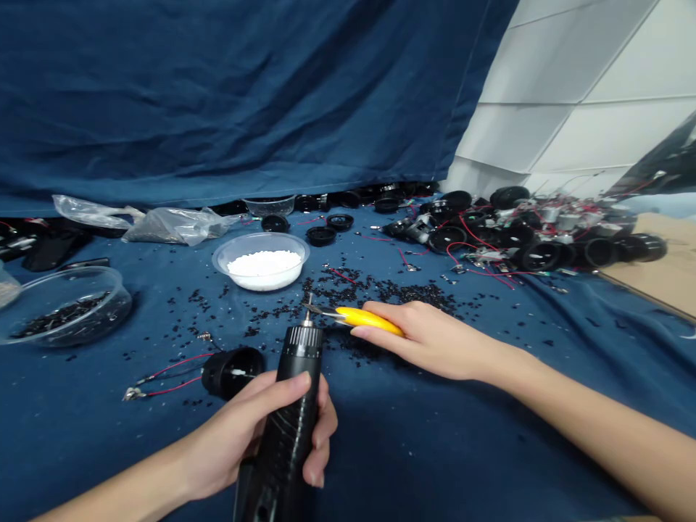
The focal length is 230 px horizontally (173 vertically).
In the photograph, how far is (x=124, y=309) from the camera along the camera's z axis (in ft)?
0.855

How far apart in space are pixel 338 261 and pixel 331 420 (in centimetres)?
28.4

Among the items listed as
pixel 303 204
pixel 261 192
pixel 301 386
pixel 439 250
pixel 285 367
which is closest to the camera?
pixel 301 386

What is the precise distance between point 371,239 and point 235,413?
0.407m

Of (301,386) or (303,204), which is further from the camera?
(303,204)

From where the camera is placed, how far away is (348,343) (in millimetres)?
277

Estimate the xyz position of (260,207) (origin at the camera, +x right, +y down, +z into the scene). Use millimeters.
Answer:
(-216, -176, 544)

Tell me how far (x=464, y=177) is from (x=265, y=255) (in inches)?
21.79

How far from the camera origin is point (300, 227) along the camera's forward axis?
0.499 meters

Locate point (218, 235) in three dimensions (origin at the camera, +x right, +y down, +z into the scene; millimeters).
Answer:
(-268, -72, 442)

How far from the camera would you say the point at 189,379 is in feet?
0.718

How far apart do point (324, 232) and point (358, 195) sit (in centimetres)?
20.1

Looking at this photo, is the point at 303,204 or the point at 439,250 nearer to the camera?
the point at 439,250

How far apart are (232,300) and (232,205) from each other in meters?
0.362

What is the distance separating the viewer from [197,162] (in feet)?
1.415

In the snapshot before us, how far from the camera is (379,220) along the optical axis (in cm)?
55.5

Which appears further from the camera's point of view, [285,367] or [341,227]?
[341,227]

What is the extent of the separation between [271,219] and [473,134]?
504mm

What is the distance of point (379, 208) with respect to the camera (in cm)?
59.3

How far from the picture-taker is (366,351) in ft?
0.889

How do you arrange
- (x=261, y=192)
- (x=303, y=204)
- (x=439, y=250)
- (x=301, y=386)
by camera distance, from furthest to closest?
(x=303, y=204)
(x=261, y=192)
(x=439, y=250)
(x=301, y=386)

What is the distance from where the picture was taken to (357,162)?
0.528m

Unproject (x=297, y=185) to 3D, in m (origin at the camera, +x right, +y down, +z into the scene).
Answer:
(-0.118, -0.231, 0.522)
